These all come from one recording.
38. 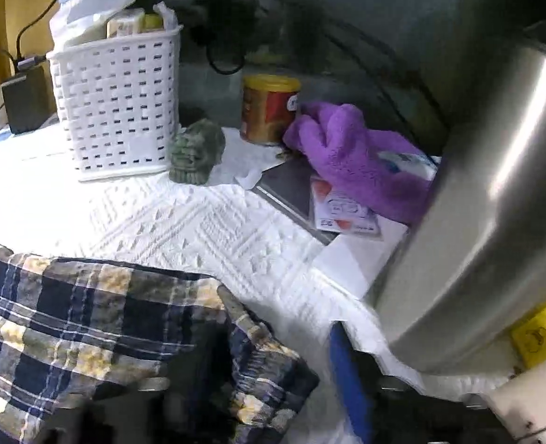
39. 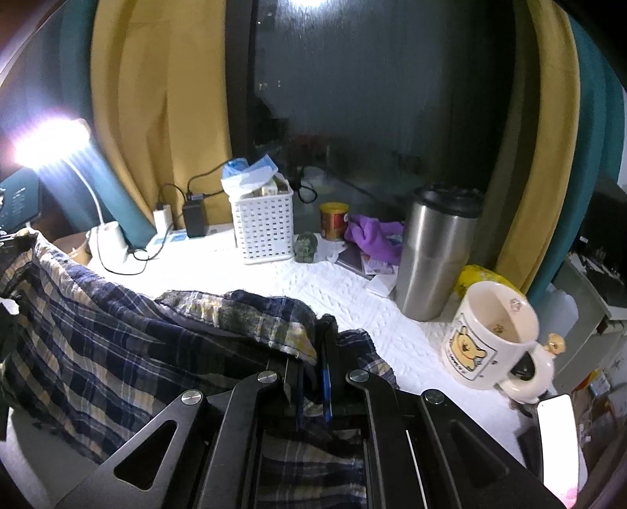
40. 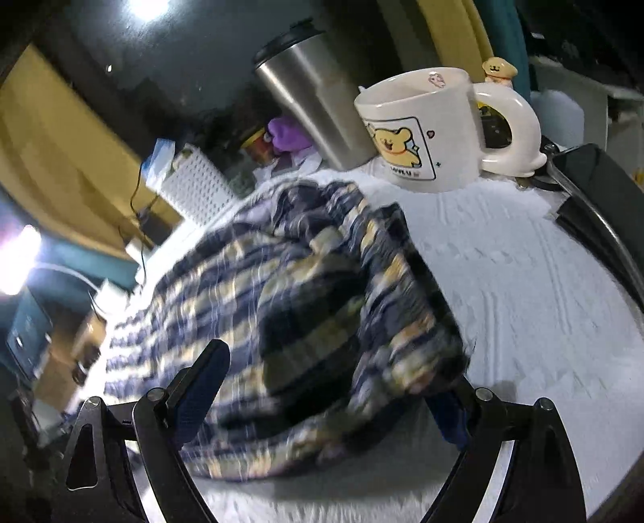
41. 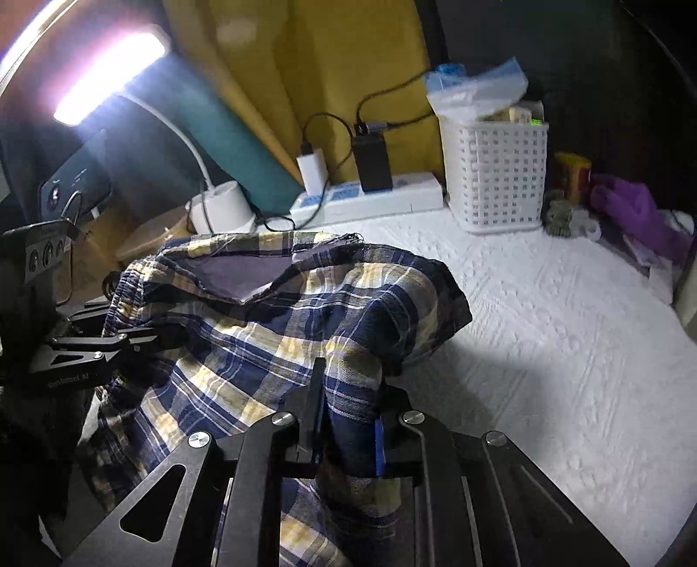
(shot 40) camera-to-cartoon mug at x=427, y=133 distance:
13.3 centimeters
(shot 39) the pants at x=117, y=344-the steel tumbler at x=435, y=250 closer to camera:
the pants
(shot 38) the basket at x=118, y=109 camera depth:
17.7 centimeters
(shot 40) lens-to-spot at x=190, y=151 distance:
32.3 centimeters
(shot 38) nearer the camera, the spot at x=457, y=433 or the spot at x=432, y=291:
the spot at x=457, y=433
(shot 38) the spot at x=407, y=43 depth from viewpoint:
26.7 centimeters
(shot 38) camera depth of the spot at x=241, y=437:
8.1 centimeters
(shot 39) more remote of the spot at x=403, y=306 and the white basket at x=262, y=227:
the white basket at x=262, y=227
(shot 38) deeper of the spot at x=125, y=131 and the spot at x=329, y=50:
the spot at x=329, y=50
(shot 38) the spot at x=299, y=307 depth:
14.6 centimeters
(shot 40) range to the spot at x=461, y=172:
15.1 centimeters
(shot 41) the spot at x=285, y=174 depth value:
33.2 centimeters
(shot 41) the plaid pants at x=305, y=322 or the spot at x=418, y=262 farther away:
the plaid pants at x=305, y=322
